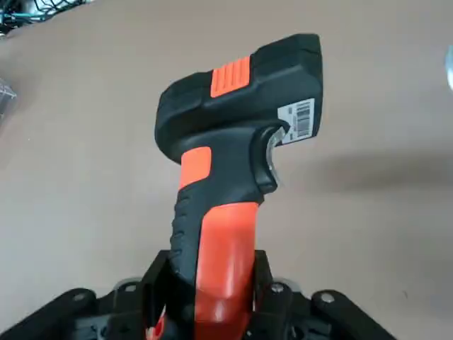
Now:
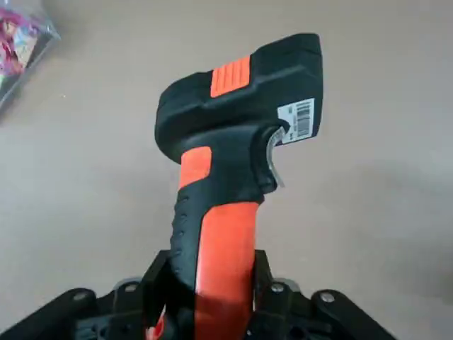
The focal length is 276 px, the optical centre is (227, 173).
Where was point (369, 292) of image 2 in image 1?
[298, 226]
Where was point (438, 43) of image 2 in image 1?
[286, 19]
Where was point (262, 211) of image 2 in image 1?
hidden
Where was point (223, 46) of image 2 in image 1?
[141, 70]
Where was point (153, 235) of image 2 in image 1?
[121, 239]
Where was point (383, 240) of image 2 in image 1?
[295, 179]
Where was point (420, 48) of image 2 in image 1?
[276, 26]
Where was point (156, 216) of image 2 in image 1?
[119, 222]
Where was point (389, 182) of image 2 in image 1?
hidden
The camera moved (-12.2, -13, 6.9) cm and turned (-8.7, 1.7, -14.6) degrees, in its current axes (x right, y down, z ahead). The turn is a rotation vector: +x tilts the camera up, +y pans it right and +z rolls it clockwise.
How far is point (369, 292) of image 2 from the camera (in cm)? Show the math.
Same point in image 1: (298, 226)
Lens distortion: small
Without the rotation = (298, 226) rotated by (8.7, -1.7, 14.6) degrees = (278, 198)
Shift in y = 198 - 292 = -94 px
Pixels from centre = 198 - 173 = 25 px
Depth = (focal length * move down - pixels from centre * move ahead) / shift = (276 * (-13) - 25 * 6.9) / (-94) = (-3588 - 172.5) / (-94) = -3760.5 / (-94) = 40.0 cm
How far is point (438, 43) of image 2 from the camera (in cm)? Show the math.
Same point in image 1: (286, 19)
Lens distortion: small
Without the rotation = (286, 19) rotated by (8.7, -1.7, 14.6) degrees = (329, -18)
Shift in x = 329 - 438 = -109 px
Pixels from centre = 329 - 227 = 102 px
Depth = (focal length * move right - pixels from centre * move ahead) / shift = (276 * (-12.2) - 102 * 6.9) / (-109) = (-3367.2 - 703.8) / (-109) = -4071 / (-109) = 37.3 cm
